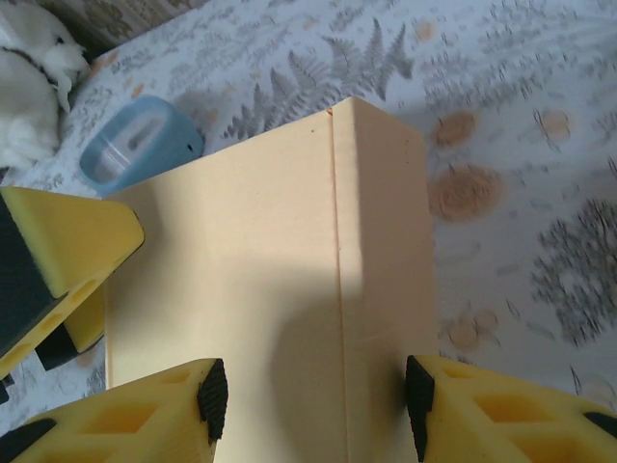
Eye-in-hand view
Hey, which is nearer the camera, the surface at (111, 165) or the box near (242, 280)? The box near (242, 280).
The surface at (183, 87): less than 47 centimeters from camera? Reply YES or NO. YES.
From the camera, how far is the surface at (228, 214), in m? 0.117 meters.
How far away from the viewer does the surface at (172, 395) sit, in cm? 7.0 centimeters.
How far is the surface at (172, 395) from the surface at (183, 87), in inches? 14.4 inches.
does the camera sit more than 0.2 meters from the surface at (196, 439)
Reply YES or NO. NO.
